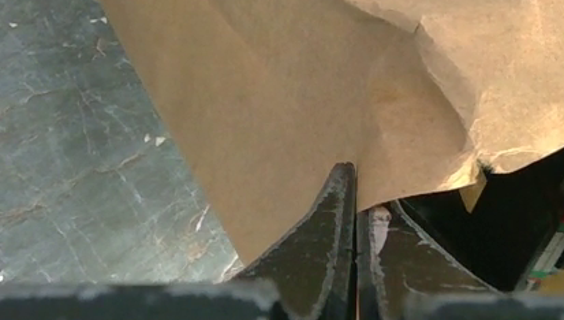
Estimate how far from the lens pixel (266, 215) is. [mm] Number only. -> 188
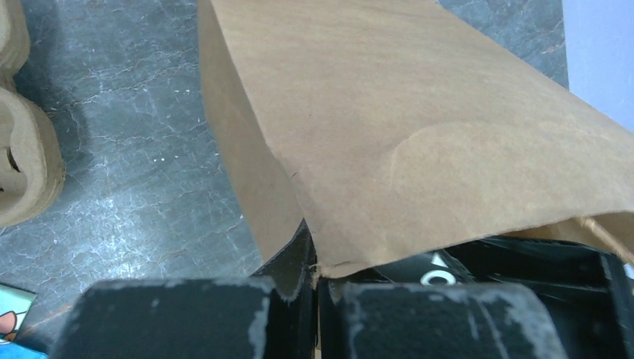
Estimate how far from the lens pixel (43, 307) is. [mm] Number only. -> 302
